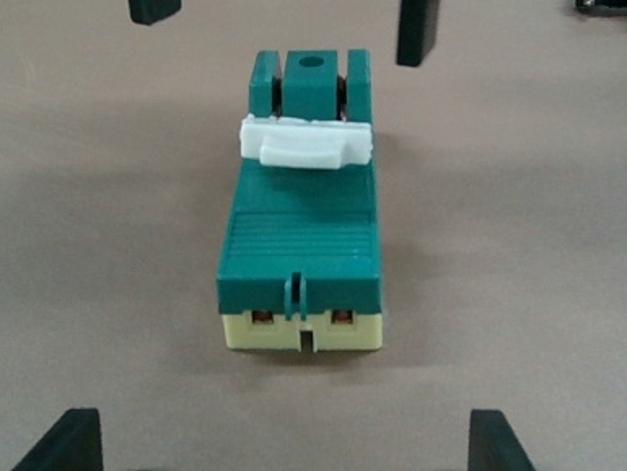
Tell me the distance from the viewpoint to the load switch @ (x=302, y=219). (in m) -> It's 0.178 m away.
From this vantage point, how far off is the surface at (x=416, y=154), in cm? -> It's about 25.6 cm away.
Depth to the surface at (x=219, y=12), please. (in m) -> Around 0.389 m.
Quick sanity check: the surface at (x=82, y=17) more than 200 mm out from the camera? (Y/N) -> Y
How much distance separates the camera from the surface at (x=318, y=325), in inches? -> Around 6.7 in.
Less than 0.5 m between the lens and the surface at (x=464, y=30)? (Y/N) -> Y
